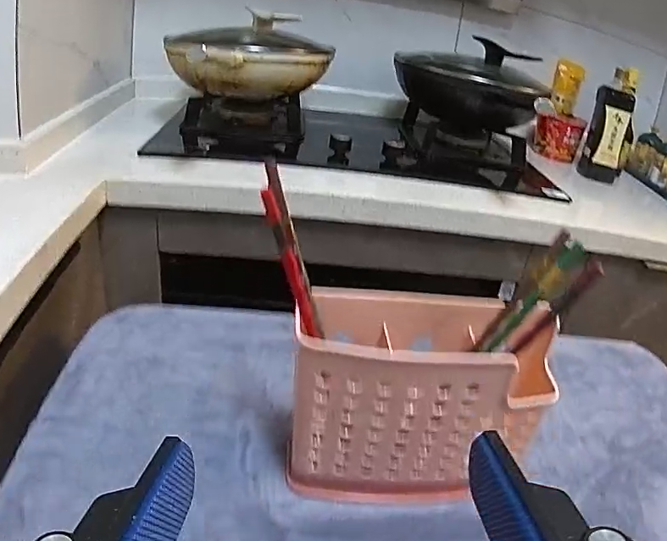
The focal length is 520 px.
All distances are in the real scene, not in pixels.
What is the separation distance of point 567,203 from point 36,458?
88.8 cm

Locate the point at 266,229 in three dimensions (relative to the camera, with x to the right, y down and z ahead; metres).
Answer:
(-0.099, -0.062, 0.768)

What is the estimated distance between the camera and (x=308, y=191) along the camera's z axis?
0.734 meters

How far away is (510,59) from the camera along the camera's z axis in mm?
1206

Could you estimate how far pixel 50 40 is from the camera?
0.701 m

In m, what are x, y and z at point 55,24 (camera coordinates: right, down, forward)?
(-0.454, -0.415, 0.705)

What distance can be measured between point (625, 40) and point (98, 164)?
1331 millimetres

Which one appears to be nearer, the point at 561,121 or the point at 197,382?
the point at 197,382

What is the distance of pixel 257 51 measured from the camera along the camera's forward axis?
0.792 metres

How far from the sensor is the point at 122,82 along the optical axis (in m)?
1.100

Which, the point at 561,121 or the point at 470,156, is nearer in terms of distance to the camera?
the point at 470,156

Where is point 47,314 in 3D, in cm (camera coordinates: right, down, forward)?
(-34.4, 4.9, 55.8)

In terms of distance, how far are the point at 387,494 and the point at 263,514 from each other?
95mm

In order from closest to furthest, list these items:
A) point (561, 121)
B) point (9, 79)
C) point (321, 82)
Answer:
point (9, 79) < point (561, 121) < point (321, 82)

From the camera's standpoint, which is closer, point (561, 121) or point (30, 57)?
point (30, 57)

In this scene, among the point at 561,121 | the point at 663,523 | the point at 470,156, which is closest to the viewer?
the point at 663,523

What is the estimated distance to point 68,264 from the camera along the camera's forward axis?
1.947ft

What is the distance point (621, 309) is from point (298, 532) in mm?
805

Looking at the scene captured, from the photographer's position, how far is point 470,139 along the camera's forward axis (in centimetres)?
100.6

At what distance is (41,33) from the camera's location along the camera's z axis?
662mm

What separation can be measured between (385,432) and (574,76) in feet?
3.947

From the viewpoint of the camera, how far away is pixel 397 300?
1.163 feet

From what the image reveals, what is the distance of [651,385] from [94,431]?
589 mm
